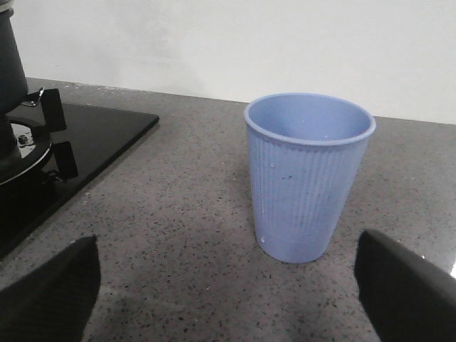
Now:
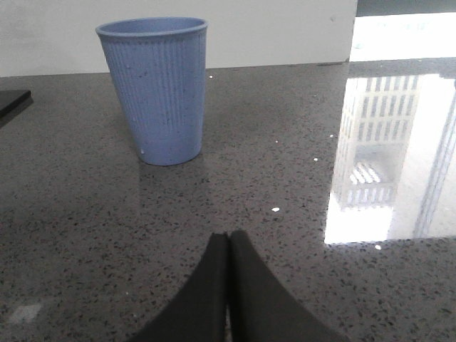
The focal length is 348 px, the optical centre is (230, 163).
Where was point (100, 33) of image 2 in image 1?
[249, 125]
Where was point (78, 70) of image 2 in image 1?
[204, 95]
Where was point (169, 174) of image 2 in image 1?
[288, 278]
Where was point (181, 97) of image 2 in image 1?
[324, 207]
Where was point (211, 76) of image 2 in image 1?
hidden
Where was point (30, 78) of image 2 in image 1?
[159, 97]
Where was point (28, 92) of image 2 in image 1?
[157, 118]
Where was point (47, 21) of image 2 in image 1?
[185, 44]
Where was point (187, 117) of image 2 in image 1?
[324, 223]
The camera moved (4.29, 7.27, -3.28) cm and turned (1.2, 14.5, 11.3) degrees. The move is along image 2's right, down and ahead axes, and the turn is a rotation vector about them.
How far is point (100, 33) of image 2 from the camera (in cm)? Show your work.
Match in image 1: (249, 125)
Lens distortion: small
Without the rotation = (249, 125) rotated by (-1.2, -14.5, -11.3) degrees = (153, 137)
Disparity in y = 137 - 33 = 104 px
Pixels from centre = 137 - 163 = -26 px
Depth = (focal length * move down - pixels from centre * move ahead) / disparity = (348 * 7.27 - (-26) * (-3.28)) / 104 = (2529.96 - 85.28) / 104 = 2444.68 / 104 = 23.5 cm
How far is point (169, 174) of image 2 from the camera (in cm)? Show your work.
Match in image 1: (288, 278)
Lens distortion: small
Without the rotation = (288, 278) rotated by (-1.2, -14.5, -11.3) degrees = (222, 279)
Disparity in y = 279 - 174 = 105 px
Pixels from centre = 279 - 163 = 116 px
Depth = (focal length * move down - pixels from centre * move ahead) / disparity = (348 * 7.27 - 116 * (-3.28)) / 105 = (2529.96 - (-380.48)) / 105 = 2910.44 / 105 = 27.7 cm
